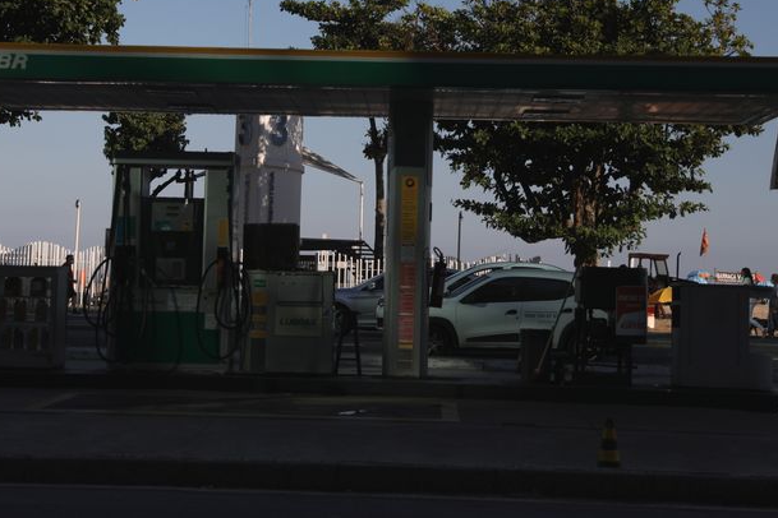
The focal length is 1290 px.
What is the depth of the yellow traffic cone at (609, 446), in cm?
967.2
